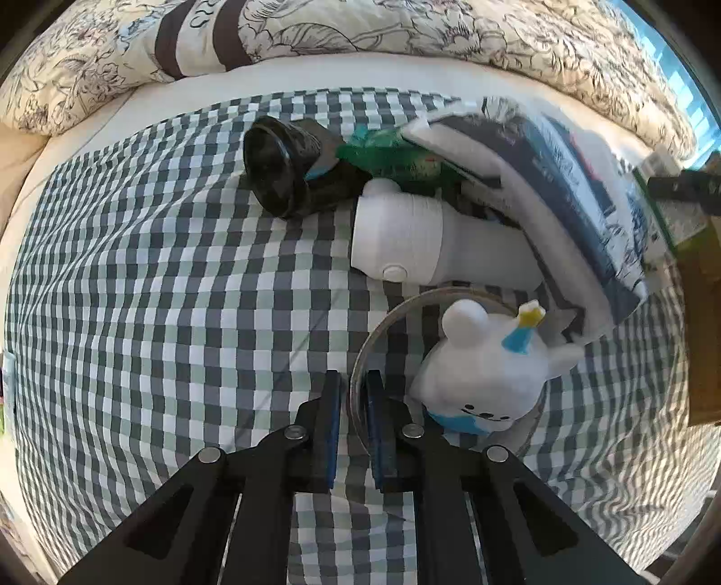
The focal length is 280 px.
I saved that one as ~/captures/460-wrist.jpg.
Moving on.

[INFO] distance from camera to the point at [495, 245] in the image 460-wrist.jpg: 4 inches.
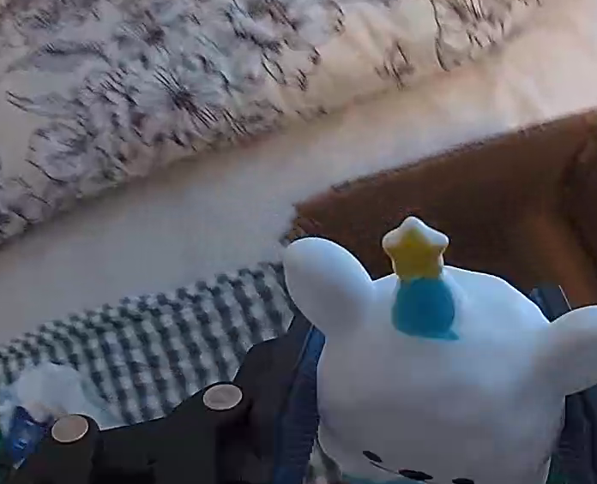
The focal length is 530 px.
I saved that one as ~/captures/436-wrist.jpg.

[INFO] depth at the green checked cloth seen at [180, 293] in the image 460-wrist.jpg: 5 inches.
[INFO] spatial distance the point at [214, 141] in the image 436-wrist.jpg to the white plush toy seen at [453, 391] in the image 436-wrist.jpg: 16 inches.
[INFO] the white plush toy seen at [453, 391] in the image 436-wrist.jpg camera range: 3 inches.
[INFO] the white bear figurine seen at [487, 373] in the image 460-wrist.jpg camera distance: 3 inches.
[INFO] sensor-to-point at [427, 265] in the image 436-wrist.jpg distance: 3 inches.
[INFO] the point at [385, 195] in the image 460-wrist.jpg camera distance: 5 inches.
